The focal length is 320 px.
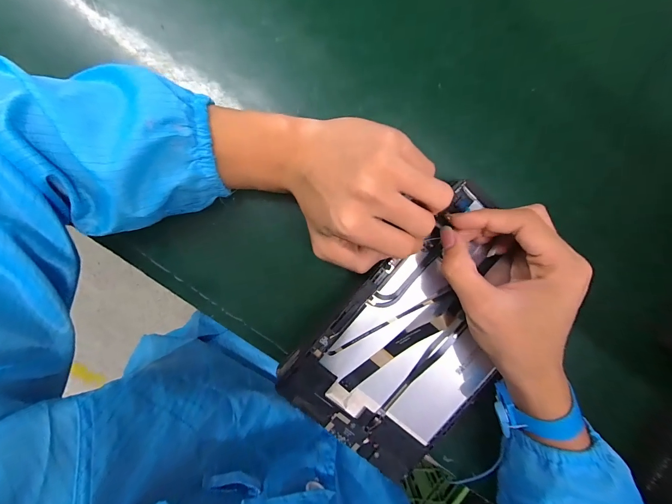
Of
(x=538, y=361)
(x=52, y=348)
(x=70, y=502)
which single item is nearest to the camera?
(x=70, y=502)

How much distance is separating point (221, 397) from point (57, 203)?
19.2 centimetres

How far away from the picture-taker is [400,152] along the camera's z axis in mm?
206

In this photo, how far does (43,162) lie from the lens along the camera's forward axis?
204 millimetres

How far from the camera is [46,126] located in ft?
0.66

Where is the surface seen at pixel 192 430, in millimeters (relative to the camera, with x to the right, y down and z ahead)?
(-98, 123, 217)

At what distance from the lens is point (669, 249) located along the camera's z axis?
35.3 centimetres

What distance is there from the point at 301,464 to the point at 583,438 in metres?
0.23

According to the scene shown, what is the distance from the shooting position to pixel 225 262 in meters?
0.29

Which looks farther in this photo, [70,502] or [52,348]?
[52,348]

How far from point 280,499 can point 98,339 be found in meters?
1.09

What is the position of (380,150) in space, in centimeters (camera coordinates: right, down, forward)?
(2.8, -6.4, 19.9)

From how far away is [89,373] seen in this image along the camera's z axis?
1.00m

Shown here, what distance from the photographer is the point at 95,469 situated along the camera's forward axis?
0.15 meters

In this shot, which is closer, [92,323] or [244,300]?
[244,300]

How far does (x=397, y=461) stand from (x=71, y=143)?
1.163ft

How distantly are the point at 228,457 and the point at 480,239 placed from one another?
0.27m

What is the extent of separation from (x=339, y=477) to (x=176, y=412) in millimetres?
192

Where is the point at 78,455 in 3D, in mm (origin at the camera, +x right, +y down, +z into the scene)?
(-124, 98, 153)

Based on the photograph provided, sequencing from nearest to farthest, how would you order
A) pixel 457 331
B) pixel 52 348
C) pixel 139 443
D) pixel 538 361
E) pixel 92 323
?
pixel 139 443, pixel 52 348, pixel 538 361, pixel 457 331, pixel 92 323

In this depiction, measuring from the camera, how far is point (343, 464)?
332 millimetres

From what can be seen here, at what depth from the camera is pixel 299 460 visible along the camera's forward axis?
27.5 centimetres

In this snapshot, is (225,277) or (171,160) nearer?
(171,160)
